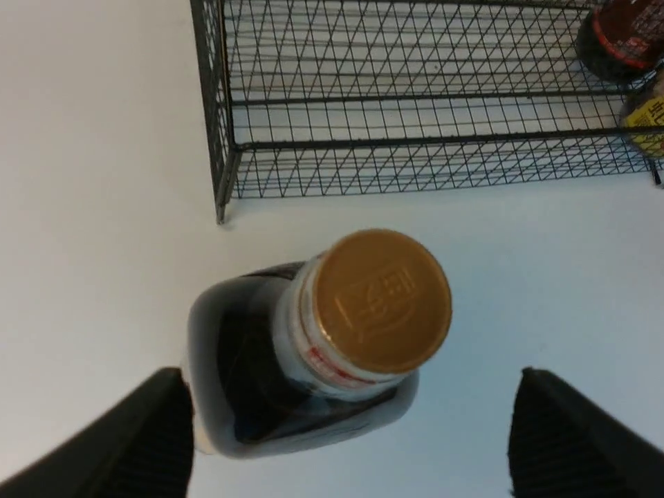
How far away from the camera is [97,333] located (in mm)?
366

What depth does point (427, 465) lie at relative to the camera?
1.284 feet

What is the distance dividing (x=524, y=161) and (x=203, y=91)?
0.248 metres

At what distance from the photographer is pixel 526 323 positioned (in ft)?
1.452

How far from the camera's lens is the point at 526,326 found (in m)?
0.441

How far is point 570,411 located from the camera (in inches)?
3.74

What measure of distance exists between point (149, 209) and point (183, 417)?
30.9 centimetres

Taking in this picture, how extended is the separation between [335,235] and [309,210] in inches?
0.98

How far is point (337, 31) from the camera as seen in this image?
48.1 centimetres

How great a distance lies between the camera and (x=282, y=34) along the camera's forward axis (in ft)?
1.531

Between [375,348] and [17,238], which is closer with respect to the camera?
[375,348]

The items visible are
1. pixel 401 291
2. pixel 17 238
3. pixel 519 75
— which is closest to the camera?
pixel 401 291

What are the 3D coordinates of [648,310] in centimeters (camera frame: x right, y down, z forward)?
(24.1, 4.7, 47.4)

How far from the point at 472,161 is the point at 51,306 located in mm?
306

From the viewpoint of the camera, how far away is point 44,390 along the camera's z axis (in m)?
0.349

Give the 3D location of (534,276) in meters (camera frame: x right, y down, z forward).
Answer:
(0.149, 0.020, 0.457)

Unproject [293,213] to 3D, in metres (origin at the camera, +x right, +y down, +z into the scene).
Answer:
(-0.026, -0.024, 0.423)

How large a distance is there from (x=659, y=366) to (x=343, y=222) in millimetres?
260

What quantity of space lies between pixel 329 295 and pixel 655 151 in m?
0.405

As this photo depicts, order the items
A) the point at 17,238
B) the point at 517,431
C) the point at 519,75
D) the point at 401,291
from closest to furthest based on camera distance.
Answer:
the point at 517,431 → the point at 401,291 → the point at 17,238 → the point at 519,75

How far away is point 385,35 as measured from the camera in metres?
0.492

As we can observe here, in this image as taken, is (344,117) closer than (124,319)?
No

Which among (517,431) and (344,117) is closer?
(517,431)
